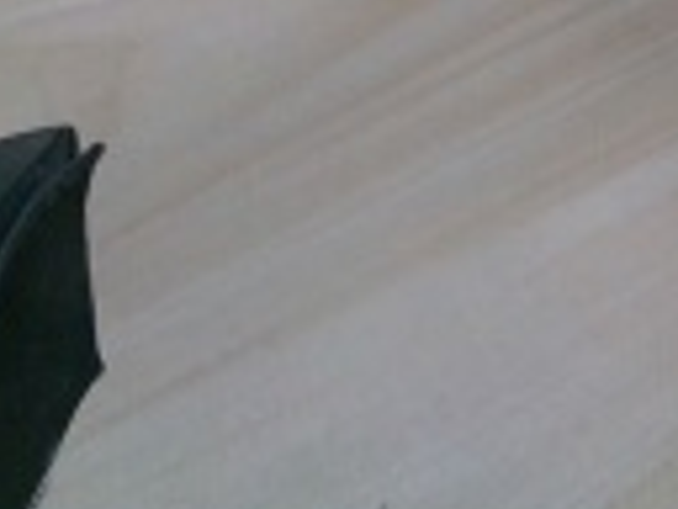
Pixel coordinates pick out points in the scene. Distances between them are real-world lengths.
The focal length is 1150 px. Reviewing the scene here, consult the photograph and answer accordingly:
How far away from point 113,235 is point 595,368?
0.250 feet

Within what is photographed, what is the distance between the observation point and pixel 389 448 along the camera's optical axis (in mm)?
165

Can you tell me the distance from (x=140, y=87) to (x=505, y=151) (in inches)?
2.49

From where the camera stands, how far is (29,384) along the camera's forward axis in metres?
0.09

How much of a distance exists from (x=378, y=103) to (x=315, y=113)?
0.01 m

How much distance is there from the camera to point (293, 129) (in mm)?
193

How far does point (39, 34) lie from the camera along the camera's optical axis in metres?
0.20

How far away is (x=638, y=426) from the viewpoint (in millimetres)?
170

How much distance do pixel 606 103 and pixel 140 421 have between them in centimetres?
9.8

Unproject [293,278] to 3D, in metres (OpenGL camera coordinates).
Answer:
(-0.007, -0.003, -0.178)

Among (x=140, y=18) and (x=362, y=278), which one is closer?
(x=362, y=278)

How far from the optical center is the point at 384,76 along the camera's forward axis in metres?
0.20

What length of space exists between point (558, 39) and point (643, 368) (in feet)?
0.22

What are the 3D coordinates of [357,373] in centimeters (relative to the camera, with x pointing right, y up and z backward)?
(0.3, -1.7, -17.1)

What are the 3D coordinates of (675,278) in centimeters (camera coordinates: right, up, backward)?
(5.4, -0.4, -18.4)

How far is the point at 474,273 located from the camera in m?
0.18

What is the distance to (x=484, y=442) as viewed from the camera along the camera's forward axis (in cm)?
16.7

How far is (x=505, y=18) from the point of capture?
0.692 feet

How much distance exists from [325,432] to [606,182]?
6.6cm

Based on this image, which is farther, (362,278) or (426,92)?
(426,92)
